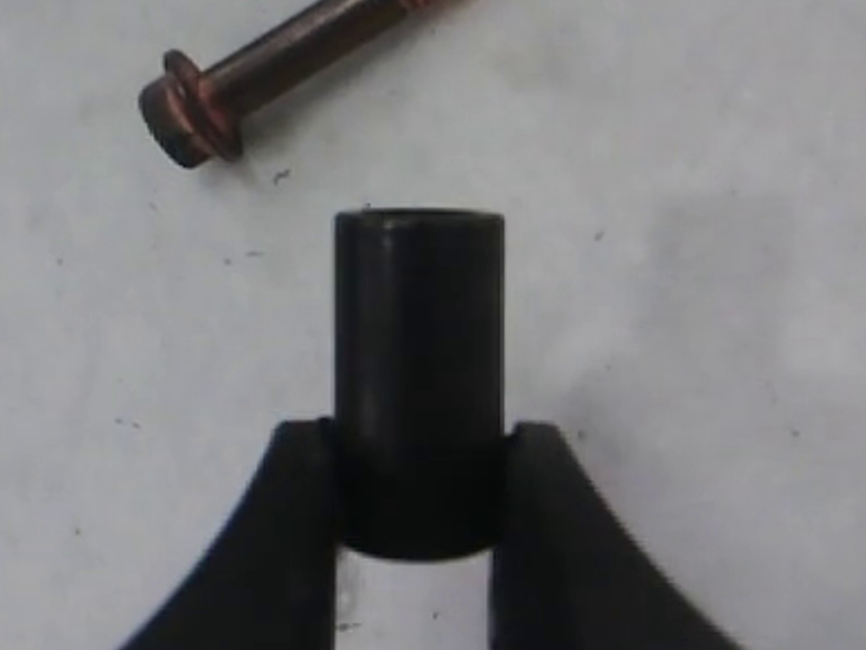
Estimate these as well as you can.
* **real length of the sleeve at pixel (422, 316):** 35 mm
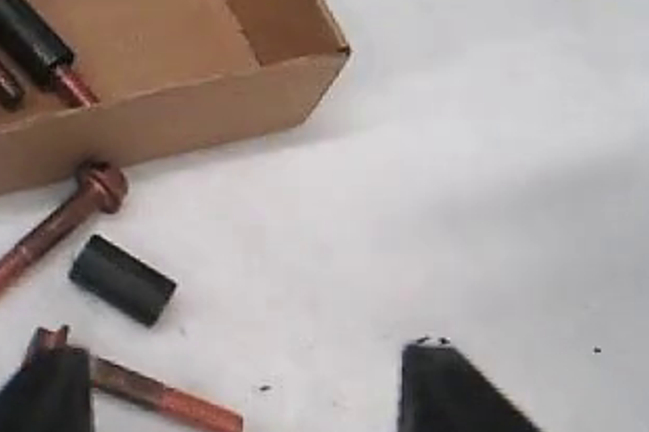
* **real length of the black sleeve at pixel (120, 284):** 34 mm
